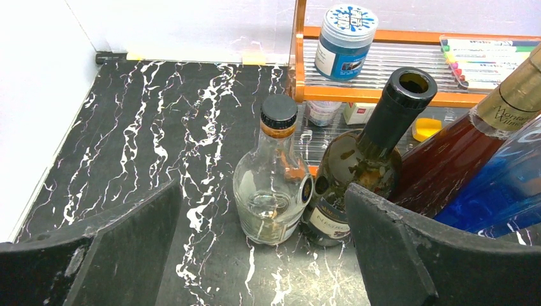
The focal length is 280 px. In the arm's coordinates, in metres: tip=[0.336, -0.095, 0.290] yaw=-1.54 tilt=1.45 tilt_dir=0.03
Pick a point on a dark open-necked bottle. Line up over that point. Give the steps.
Dark open-necked bottle: pixel (373, 169)
Spot straight below the gripper: (256, 276)
Offset right in the picture ≈ 0.098 m
Offset up in the picture ≈ 0.053 m
Picture right, in the arm's axes = (cos(yaw), sin(yaw)) = (cos(-1.54), sin(-1.54)) = (0.031, -1.000)
Picture up, in the arm's axes = (-sin(yaw), cos(yaw)) = (1.000, 0.031)
Move = offset right × picture right + offset up × picture up = 0.098 × (0.031, -1.000) + 0.053 × (1.000, 0.031) = (0.056, -0.096) m
Target = tip + move = (0.336, -0.095) + (0.056, -0.096) = (0.392, -0.191) m
Distance to move = √(0.056² + (-0.096)²) = 0.111 m
Lined up to begin with (within 0.02 m)? 0.111 ≥ 0.02, so no
